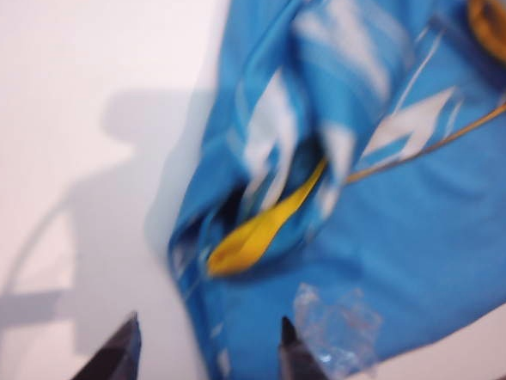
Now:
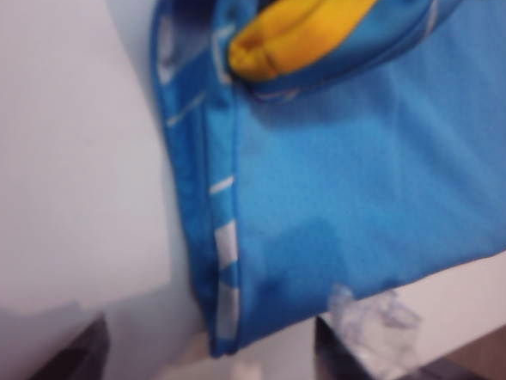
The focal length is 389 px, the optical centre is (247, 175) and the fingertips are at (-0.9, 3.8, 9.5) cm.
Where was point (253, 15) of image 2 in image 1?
[219, 241]
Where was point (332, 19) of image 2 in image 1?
[257, 243]
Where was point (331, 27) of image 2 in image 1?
[255, 247]
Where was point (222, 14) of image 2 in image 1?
[202, 242]
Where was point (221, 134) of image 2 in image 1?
[211, 303]
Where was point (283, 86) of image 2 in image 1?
[241, 272]
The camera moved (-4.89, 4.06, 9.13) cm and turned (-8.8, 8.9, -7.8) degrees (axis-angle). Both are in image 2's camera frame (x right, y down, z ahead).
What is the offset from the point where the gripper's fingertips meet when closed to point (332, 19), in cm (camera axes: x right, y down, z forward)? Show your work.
In image 1: (257, 243)
Lens distortion: small
Without the rotation = (257, 243) rotated by (8.8, -8.9, 7.8) degrees = (191, 180)
Disparity in y = 180 - 19 = 161 px
Pixels from centre = 180 - 175 = 5 px
Depth = (focal length * move down - pixels from centre * move ahead) / disparity = (389 * 4.06 - 5 * 9.13) / 161 = (1579.34 - 45.65) / 161 = 1533.69 / 161 = 9.5 cm
Right of the camera = (x - centre x) * depth / focal length = (332 - 247) * 9.5 / 389 = 2.1 cm
Down from the camera = (y - centre y) * depth / focal length = (19 - 175) * 9.5 / 389 = -3.8 cm
From the fingertips = (right, down, depth) - fingertips = (2.1, -3.8, 9.5) - (-0.9, 3.8, 9.5) = (3.0, -7.6, 0.0) cm
Would the fingertips close on that exact spot? no
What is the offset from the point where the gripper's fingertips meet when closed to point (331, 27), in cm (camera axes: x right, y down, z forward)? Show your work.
In image 1: (255, 247)
Lens distortion: small
Without the rotation = (255, 247) rotated by (8.8, -8.9, 7.8) degrees = (189, 183)
Disparity in y = 183 - 27 = 156 px
Pixels from centre = 183 - 175 = 8 px
Depth = (focal length * move down - pixels from centre * move ahead) / disparity = (389 * 4.06 - 8 * 9.13) / 156 = (1579.34 - 73.04) / 156 = 1506.3 / 156 = 9.7 cm
Right of the camera = (x - centre x) * depth / focal length = (331 - 247) * 9.7 / 389 = 2.1 cm
Down from the camera = (y - centre y) * depth / focal length = (27 - 175) * 9.7 / 389 = -3.7 cm
From the fingertips = (right, down, depth) - fingertips = (2.1, -3.7, 9.7) - (-0.9, 3.8, 9.5) = (3.0, -7.5, 0.2) cm
Would the fingertips close on that exact spot? no
